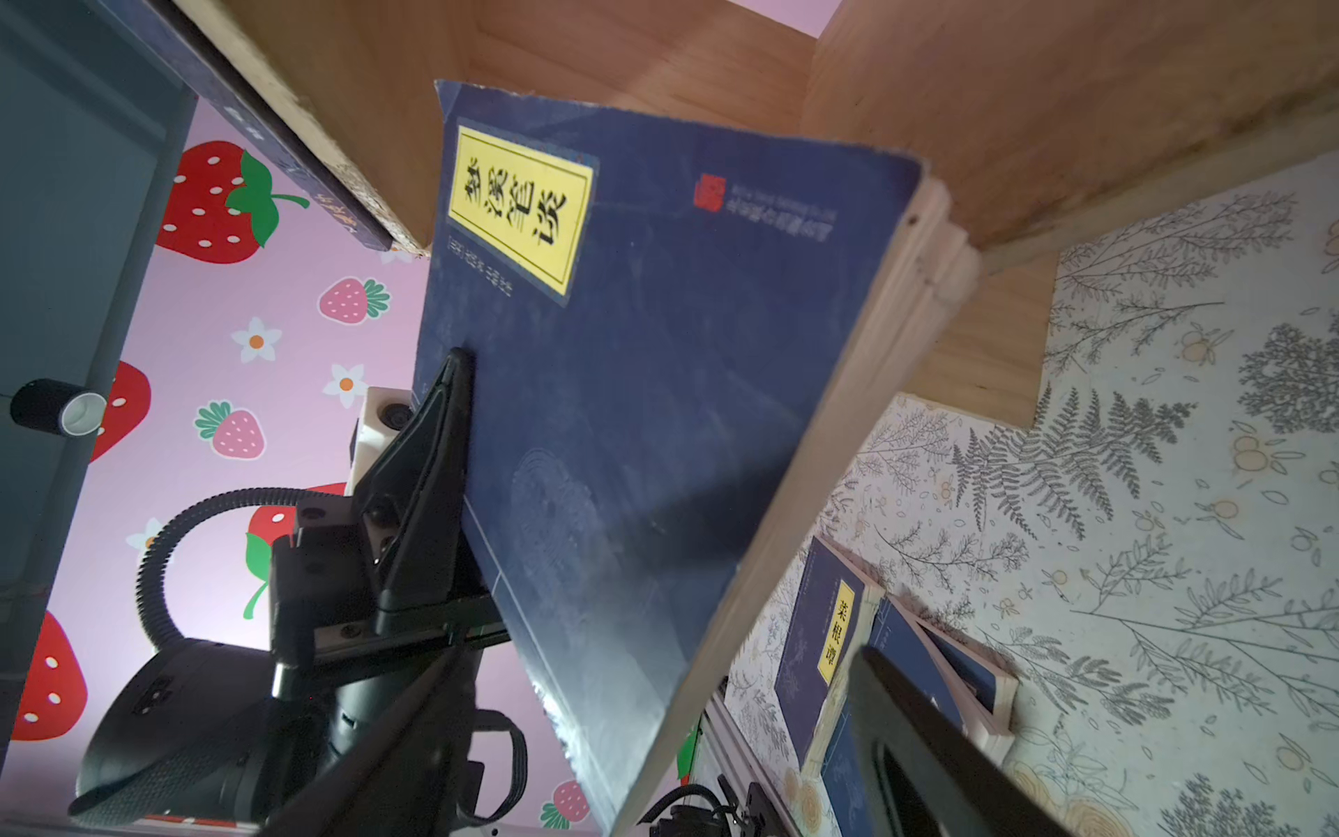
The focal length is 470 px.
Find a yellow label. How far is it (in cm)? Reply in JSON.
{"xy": [518, 190], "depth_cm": 13.6}
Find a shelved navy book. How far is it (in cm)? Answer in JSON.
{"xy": [694, 294], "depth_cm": 8.5}
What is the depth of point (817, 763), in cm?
47.6
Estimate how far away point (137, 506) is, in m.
0.65
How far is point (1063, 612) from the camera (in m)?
0.29
